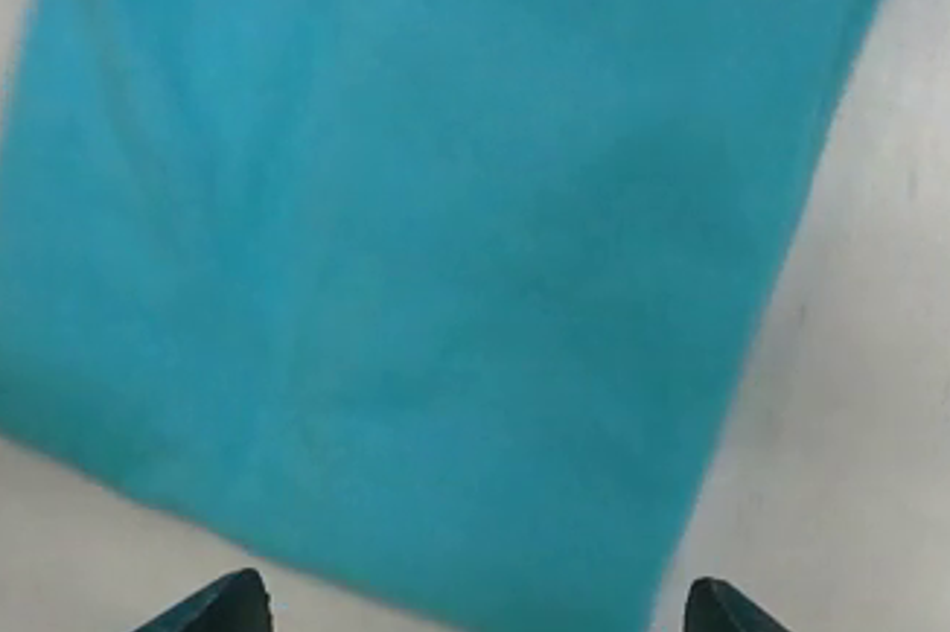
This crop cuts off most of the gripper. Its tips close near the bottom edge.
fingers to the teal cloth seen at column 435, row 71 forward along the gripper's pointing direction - 14.1cm
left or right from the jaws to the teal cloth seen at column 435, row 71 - left
